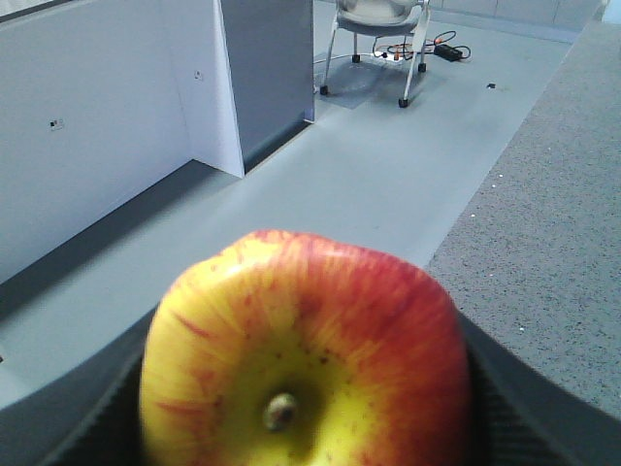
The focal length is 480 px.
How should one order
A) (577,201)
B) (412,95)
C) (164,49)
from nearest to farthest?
(577,201) < (164,49) < (412,95)

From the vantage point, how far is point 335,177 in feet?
7.325

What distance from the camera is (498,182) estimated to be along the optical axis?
75.6 cm

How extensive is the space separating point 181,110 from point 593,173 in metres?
1.821

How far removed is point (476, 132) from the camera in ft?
8.225

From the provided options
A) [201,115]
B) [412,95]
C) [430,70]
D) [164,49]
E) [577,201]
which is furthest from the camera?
[430,70]

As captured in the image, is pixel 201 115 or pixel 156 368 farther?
pixel 201 115

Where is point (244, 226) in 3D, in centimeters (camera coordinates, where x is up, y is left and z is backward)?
(-3.7, 26.5, -196.7)

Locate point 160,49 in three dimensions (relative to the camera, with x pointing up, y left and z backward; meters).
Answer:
(0.696, 0.609, -1.986)

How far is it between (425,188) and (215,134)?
3.212 ft

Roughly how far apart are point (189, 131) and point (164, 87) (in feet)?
0.850

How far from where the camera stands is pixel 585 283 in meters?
0.582

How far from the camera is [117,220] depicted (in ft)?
6.651

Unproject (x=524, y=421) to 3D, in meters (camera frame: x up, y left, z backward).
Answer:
(-0.030, -0.032, -0.071)

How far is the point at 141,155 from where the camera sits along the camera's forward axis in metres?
2.100

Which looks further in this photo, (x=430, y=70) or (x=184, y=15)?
(x=430, y=70)

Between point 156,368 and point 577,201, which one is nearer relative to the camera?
point 156,368

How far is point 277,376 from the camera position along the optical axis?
8.6 centimetres

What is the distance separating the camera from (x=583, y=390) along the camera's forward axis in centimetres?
47.2

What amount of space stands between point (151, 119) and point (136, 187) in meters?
0.310

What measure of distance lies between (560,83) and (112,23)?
4.965 ft

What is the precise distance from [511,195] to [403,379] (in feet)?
2.326

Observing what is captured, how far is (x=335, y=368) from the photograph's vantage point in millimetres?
86
